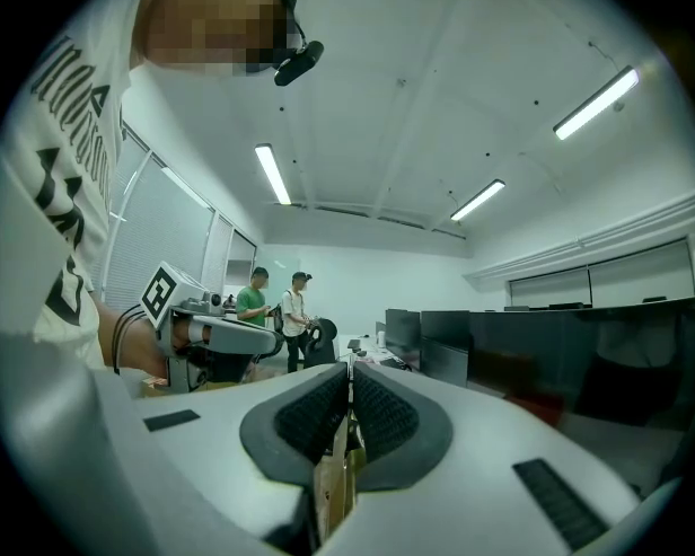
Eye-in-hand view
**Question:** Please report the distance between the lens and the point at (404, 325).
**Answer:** Relative to the camera, the point at (404, 325) sits at a depth of 1.16 metres.

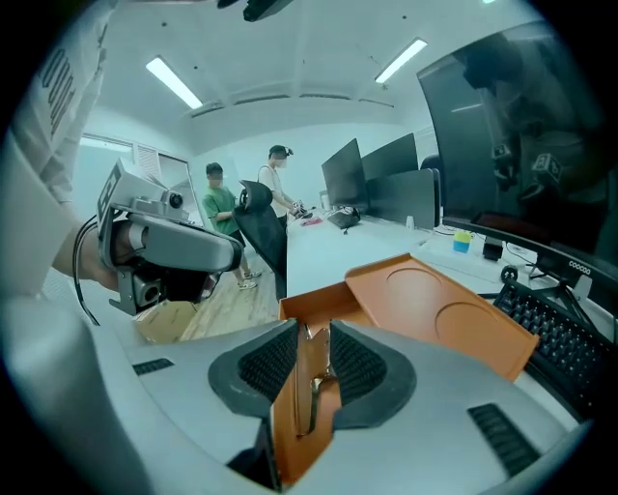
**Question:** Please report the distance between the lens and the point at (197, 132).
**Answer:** Relative to the camera, the point at (197, 132) sits at a depth of 2.20 metres.

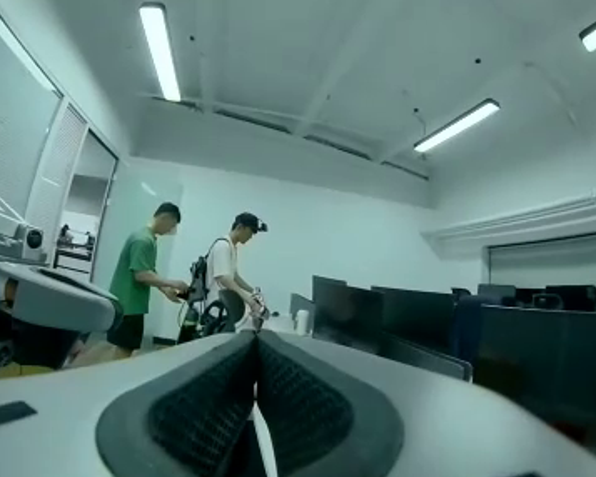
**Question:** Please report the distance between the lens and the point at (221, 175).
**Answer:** Relative to the camera, the point at (221, 175) sits at a depth of 3.28 metres.

